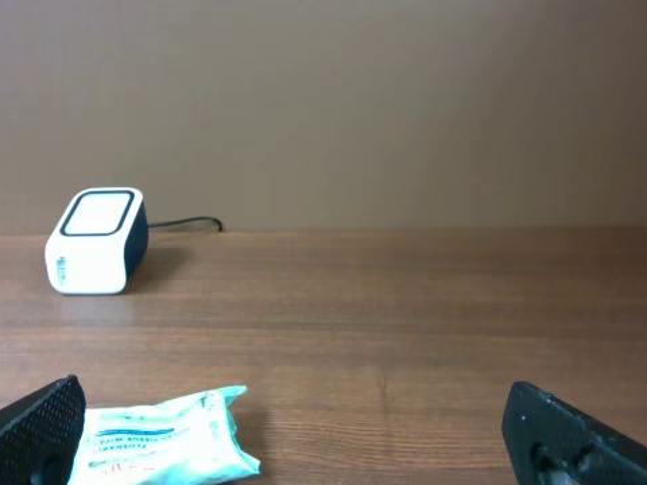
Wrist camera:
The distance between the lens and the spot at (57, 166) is 58 centimeters.
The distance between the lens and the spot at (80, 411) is 9 centimeters.
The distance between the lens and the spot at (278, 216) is 63 centimeters.
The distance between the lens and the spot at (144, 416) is 29 centimeters.
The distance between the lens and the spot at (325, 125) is 57 centimeters.
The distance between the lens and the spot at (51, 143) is 57 centimeters.
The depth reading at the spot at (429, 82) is 55 centimeters.
